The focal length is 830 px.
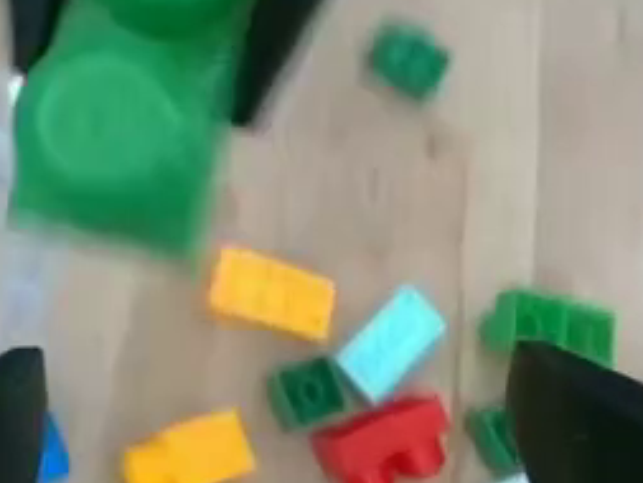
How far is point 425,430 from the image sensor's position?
433mm

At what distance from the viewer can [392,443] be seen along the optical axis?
423mm

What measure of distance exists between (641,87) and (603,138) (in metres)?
0.06

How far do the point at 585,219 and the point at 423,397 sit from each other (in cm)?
18.1

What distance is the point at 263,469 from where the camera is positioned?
1.388ft

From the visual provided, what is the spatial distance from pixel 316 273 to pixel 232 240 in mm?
51

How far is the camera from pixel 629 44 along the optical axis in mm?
611

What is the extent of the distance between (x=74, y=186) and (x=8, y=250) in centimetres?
32.3

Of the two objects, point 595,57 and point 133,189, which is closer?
point 133,189

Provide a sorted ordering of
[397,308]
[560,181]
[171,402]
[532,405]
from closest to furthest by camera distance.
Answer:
[532,405]
[171,402]
[397,308]
[560,181]

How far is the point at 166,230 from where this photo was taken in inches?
4.45

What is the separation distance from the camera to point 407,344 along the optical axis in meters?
0.46

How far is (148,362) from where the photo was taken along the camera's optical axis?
41.6cm

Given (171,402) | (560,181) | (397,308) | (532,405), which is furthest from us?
(560,181)

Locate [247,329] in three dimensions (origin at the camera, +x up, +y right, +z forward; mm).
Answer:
(-47, -41, 441)

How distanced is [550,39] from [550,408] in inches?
20.61

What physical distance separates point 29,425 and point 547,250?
468 mm

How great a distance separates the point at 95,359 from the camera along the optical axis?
406 millimetres

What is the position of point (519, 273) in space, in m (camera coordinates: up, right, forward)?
(-0.019, 0.116, 0.518)

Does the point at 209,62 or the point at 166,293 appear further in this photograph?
the point at 166,293

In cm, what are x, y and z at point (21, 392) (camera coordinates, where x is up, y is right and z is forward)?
(-1.7, -3.4, 9.1)

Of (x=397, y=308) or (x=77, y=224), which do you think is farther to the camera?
(x=397, y=308)

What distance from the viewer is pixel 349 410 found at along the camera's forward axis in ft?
1.45
